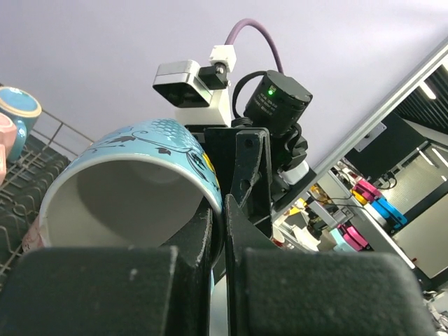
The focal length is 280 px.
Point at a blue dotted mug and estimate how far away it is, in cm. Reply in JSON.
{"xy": [19, 105], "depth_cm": 52.5}
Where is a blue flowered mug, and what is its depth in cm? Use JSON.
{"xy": [138, 183], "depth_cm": 18.6}
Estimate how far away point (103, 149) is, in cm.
12.3
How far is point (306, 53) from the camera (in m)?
0.685
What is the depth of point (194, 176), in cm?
12.3
